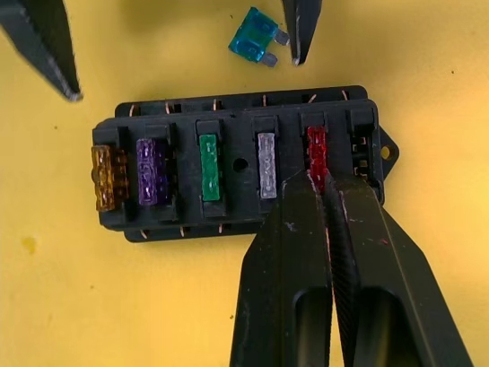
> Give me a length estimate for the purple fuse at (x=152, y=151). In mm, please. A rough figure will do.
20 mm
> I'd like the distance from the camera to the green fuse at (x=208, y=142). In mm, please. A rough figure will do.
115 mm
